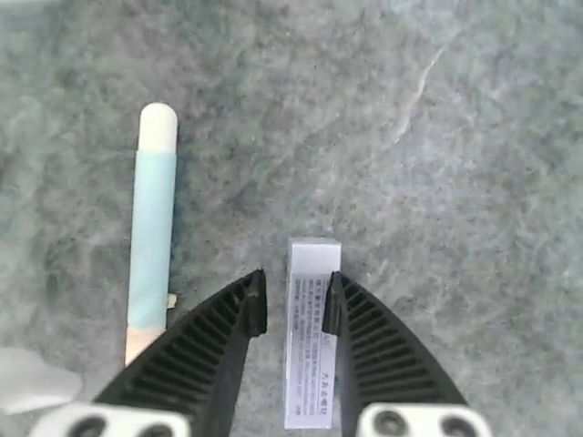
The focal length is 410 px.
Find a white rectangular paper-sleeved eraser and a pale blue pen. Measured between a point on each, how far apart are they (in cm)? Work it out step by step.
White rectangular paper-sleeved eraser: pixel (312, 257), depth ≈ 12.9 cm
Pale blue pen: pixel (155, 177), depth ≈ 12.8 cm
Offset across the image ≈ 5.5 cm
Depth offset = 12.9 - 12.8 = 0.1 cm
Distance = sqrt(offset across the image^2 + depth offset^2) = sqrt(5.5^2 + 0.1^2) = 5.5 cm
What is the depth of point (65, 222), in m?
0.136
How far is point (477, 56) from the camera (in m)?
0.126
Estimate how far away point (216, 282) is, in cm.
13.9
